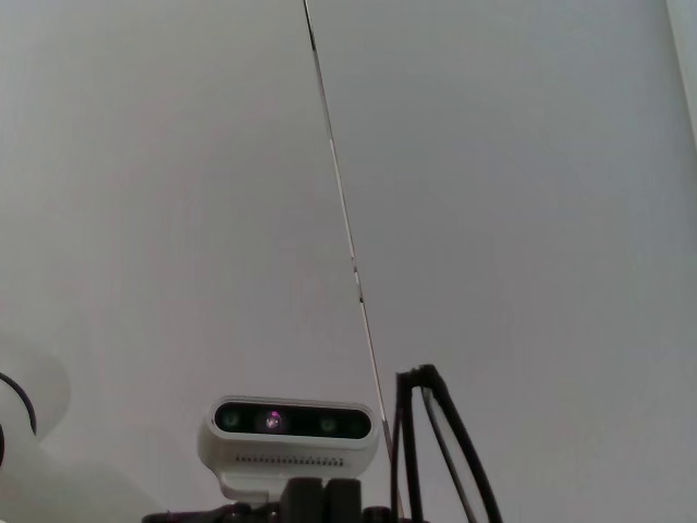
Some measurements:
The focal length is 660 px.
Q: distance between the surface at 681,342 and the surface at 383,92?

Best guess: 45.7 centimeters.

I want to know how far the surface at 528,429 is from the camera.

Close to 76.7 centimeters.

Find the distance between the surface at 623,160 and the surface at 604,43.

Best guess: 14.3 centimeters.

